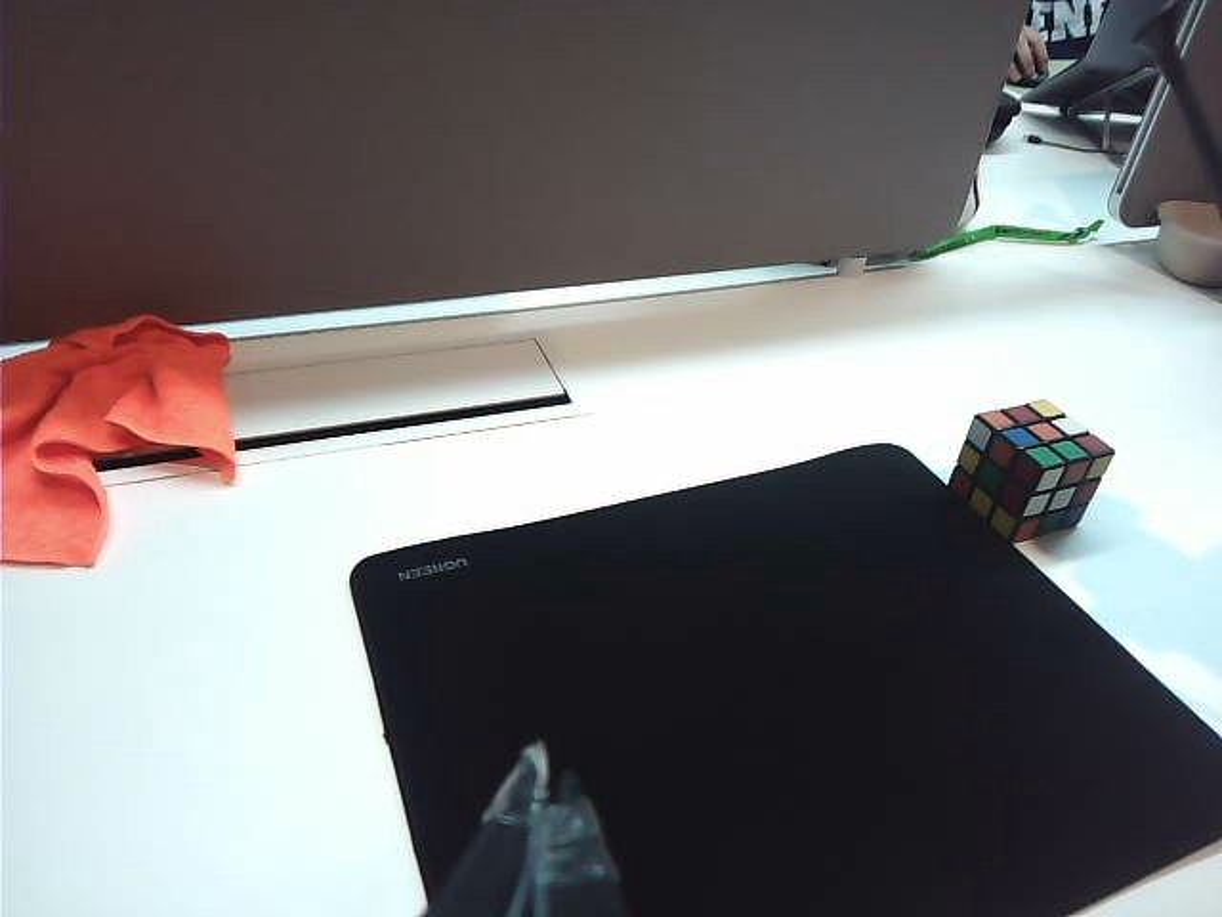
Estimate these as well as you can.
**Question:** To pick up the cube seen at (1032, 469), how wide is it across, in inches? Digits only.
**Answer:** 3.2

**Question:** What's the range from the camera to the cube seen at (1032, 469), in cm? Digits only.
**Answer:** 48.8

